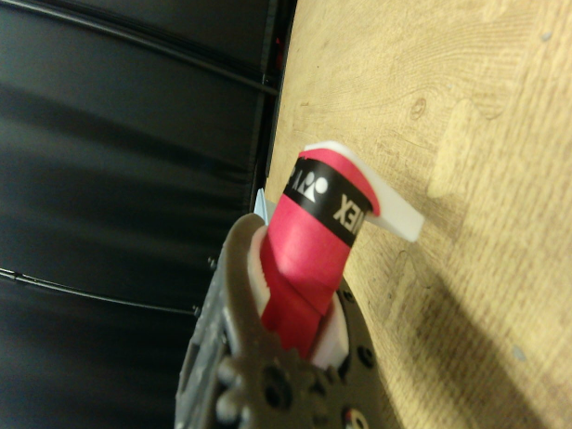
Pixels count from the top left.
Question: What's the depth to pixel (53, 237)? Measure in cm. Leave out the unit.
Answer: 57.8

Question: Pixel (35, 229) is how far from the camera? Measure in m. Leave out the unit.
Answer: 0.566

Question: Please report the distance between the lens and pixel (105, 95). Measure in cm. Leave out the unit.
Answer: 55.8

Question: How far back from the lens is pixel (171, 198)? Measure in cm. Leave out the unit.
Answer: 64.7

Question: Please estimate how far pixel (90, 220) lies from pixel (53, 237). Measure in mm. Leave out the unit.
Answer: 80

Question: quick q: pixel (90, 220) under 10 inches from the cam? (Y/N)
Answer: N.

